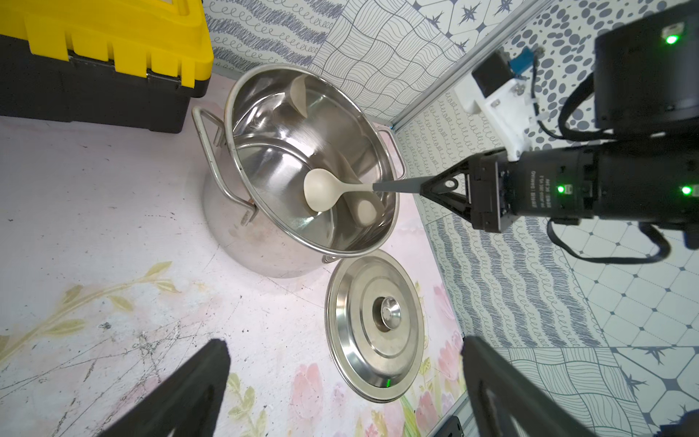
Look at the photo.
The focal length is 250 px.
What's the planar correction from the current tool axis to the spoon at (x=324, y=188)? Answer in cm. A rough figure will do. 4 to the left, 9 down
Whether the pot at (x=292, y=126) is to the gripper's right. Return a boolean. false
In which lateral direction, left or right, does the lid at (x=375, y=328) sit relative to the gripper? right
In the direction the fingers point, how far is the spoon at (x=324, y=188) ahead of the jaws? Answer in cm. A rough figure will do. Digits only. 38
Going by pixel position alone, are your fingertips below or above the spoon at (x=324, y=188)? below
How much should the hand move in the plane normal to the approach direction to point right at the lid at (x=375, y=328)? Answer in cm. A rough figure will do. 6 to the right, 30 down
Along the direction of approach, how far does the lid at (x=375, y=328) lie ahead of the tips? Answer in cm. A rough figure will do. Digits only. 26
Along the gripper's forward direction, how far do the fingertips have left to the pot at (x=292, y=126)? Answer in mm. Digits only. 406
